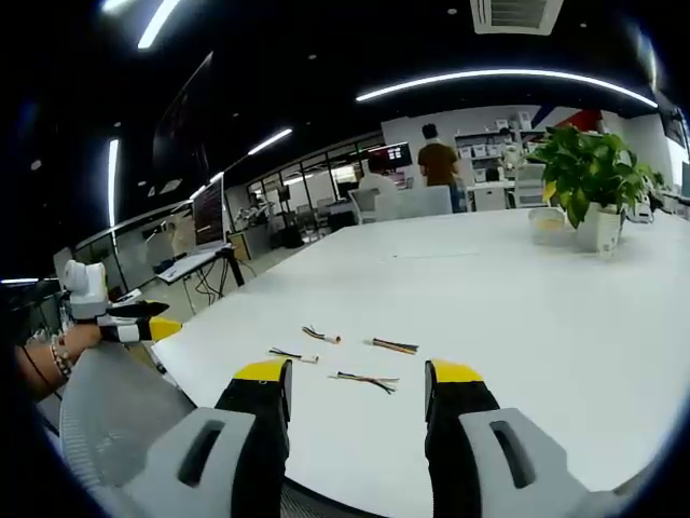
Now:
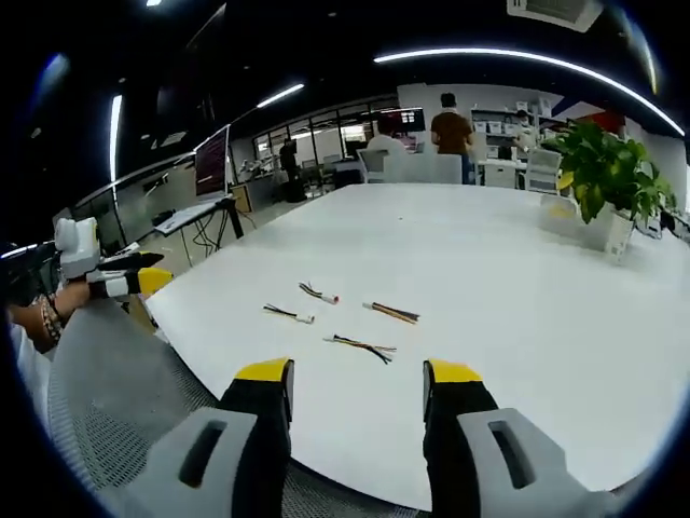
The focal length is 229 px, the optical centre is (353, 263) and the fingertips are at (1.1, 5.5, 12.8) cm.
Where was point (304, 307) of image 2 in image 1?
[308, 348]
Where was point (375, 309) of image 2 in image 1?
[375, 345]
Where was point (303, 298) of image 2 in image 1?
[306, 340]
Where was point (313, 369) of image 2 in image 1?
[318, 405]
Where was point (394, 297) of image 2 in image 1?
[393, 331]
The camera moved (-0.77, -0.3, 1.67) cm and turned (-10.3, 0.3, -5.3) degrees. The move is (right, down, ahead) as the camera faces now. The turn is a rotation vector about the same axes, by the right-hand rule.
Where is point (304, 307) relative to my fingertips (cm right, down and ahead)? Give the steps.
In image 1: (308, 348)
Lens distortion: small
With the camera's turn undone = (308, 348) rotated by (10.3, -0.3, 5.3) degrees = (303, 299)
Parallax in y = 299 − 307 = -8 px, too small to triangulate
Depth by eye ≈ 33.7 cm
Right of the camera ≈ -7.4 cm
Down from the camera ≈ 6.7 cm
Offset = (right, down, depth) − fingertips = (-7.4, 6.7, 33.7) − (1.1, 5.5, 12.8) = (-8.5, 1.2, 20.9) cm
Between the fingers? no
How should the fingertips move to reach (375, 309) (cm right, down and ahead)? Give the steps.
In image 1: (375, 345)
Lens distortion: small
With the camera's turn undone = (375, 345) rotated by (10.3, -0.3, 5.3) degrees = (367, 302)
Parallax in x = 367 − 375 = -8 px, too small to triangulate
Depth by eye ≈ 31.0 cm
Right of the camera ≈ 3.0 cm
Down from the camera ≈ 6.4 cm
Offset = (right, down, depth) − fingertips = (3.0, 6.4, 31.0) − (1.1, 5.5, 12.8) = (1.9, 0.9, 18.2) cm
Between the fingers? no
